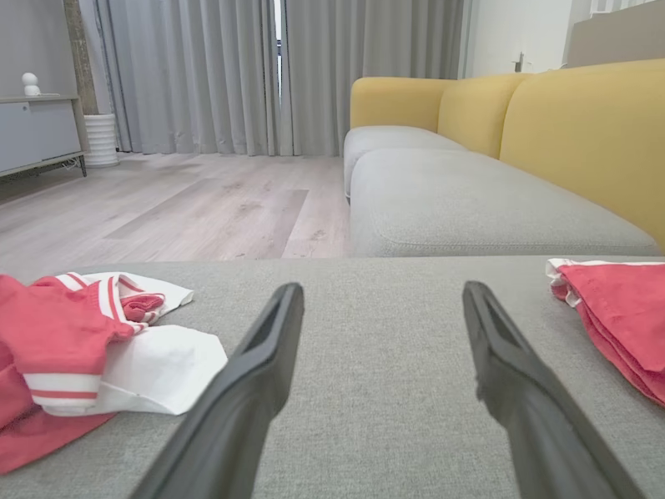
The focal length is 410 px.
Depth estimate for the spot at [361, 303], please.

0.382 metres.

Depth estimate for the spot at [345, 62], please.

3.561 metres.

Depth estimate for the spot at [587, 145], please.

1.020 metres.

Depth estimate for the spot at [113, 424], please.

0.258 metres.

